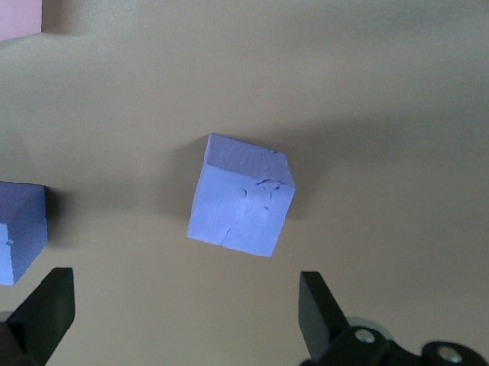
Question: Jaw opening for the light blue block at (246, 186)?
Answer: I'd put it at 6.2cm.

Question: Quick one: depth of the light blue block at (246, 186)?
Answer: 25.1cm or so.

